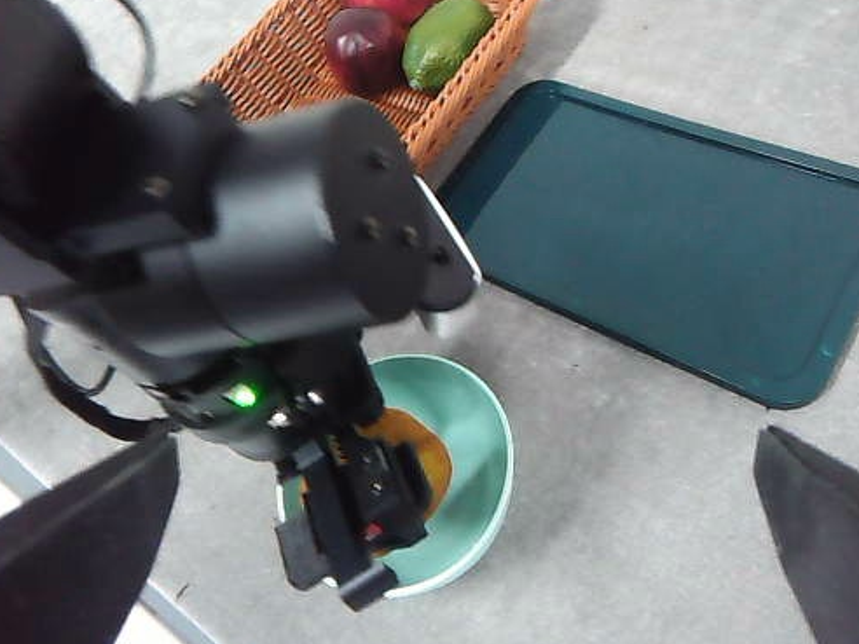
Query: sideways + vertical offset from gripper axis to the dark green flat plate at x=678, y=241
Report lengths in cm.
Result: right 12.8, down 8.7
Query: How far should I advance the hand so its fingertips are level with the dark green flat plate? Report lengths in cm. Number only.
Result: 34.3
